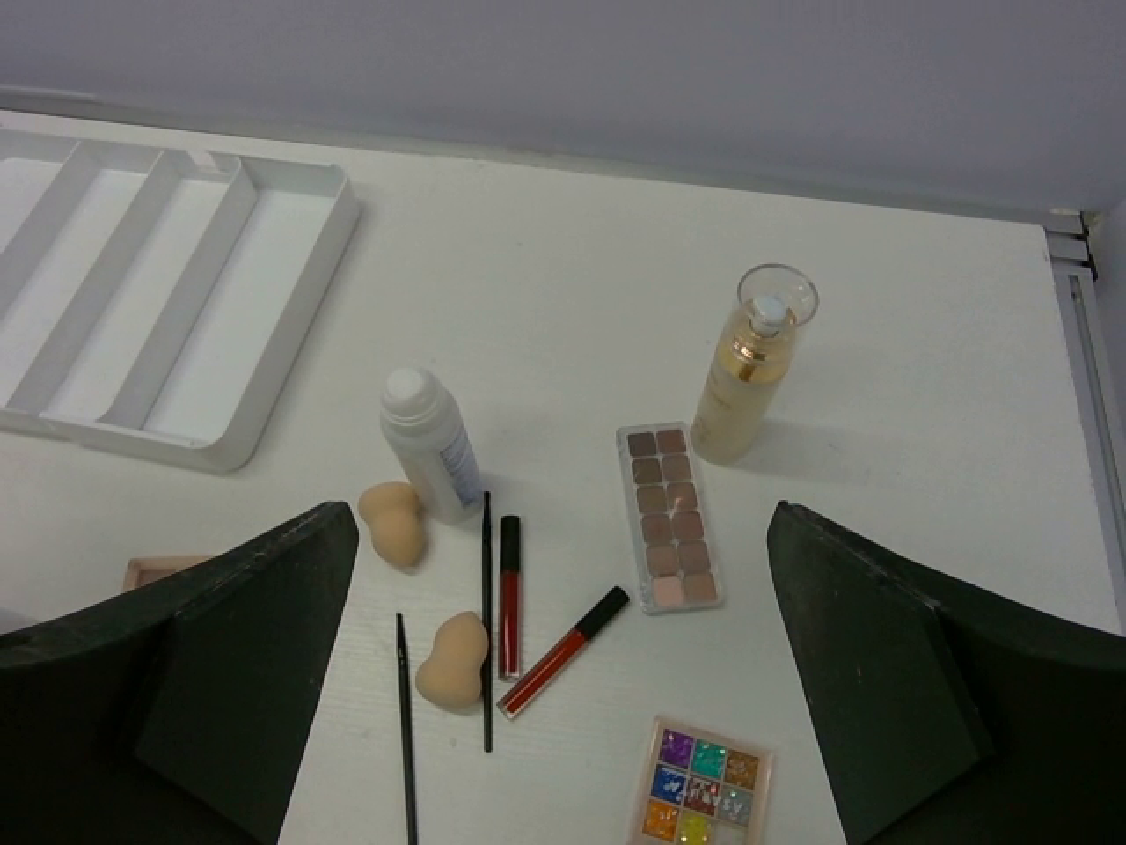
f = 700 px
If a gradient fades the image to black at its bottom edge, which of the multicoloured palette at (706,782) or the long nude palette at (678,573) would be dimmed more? the multicoloured palette
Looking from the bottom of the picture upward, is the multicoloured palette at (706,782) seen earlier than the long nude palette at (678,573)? yes
